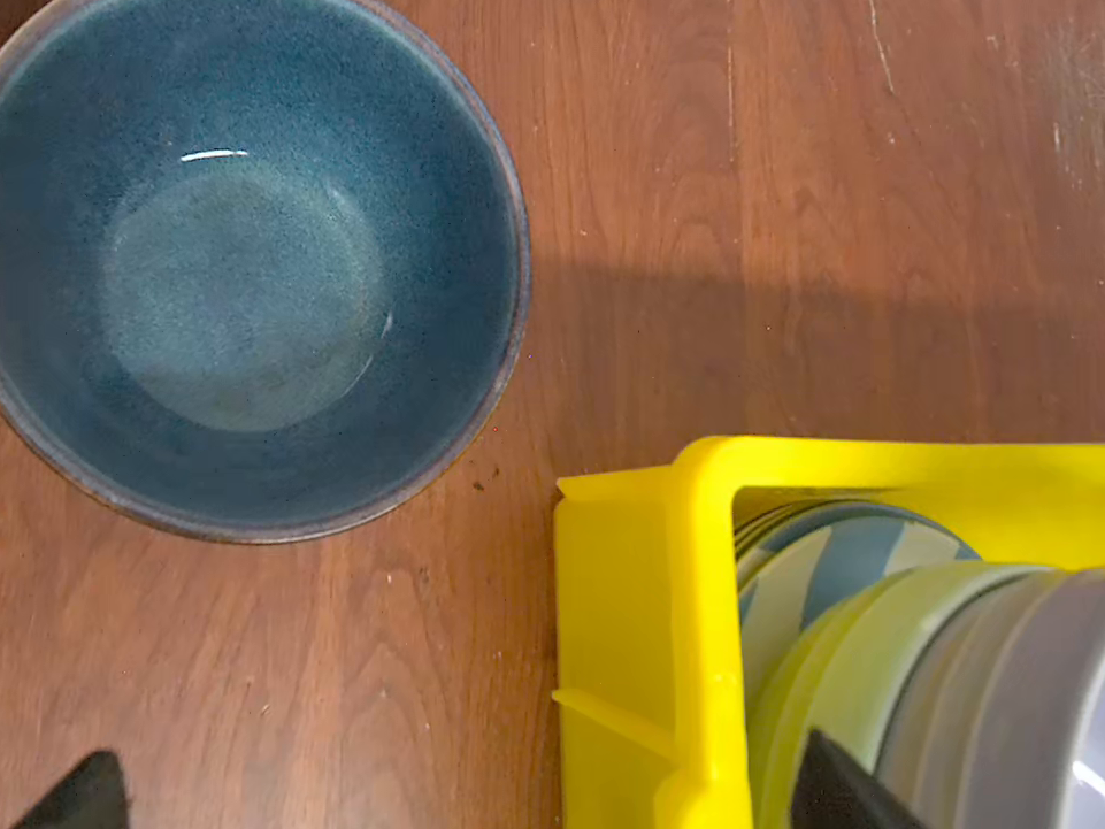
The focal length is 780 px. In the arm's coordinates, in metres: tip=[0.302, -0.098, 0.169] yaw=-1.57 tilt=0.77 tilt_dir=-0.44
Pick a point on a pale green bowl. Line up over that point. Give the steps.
Pale green bowl: at (850, 649)
Spot straight below the gripper: (254, 631)
Gap right in the picture ≈ 0.141 m
Gap up in the picture ≈ -0.002 m
Picture right, in the arm's axes = (cos(yaw), sin(yaw)) = (cos(-1.57), sin(-1.57)) = (0.001, -1.000)
Picture up, in the arm's axes = (-sin(yaw), cos(yaw)) = (1.000, 0.001)
Move = gap right × picture right + gap up × picture up = 0.141 × (0.001, -1.000) + (-0.002) × (1.000, 0.001) = (-0.002, -0.141) m
New position = tip + move = (0.302, -0.098) + (-0.002, -0.141) = (0.300, -0.239) m
Length of the move = √((-0.002)² + (-0.141)²) = 0.141 m
Lined up before the move (within 0.02 m)? 0.141 ≥ 0.02, so no
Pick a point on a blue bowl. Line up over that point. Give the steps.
Blue bowl: at (235, 244)
Spot straight below the gripper: (254, 631)
Gap right in the picture ≈ -0.013 m
Gap up in the picture ≈ 0.113 m
Picture right, in the arm's axes = (cos(yaw), sin(yaw)) = (cos(-1.57), sin(-1.57)) = (0.001, -1.000)
Picture up, in the arm's axes = (-sin(yaw), cos(yaw)) = (1.000, 0.001)
Move = gap right × picture right + gap up × picture up = -0.013 × (0.001, -1.000) + 0.113 × (1.000, 0.001) = (0.113, 0.013) m
New position = tip + move = (0.302, -0.098) + (0.113, 0.013) = (0.415, -0.085) m
Length of the move = √(0.113² + 0.013²) = 0.114 m
Lined up before the move (within 0.02 m)? 0.114 ≥ 0.02, so no
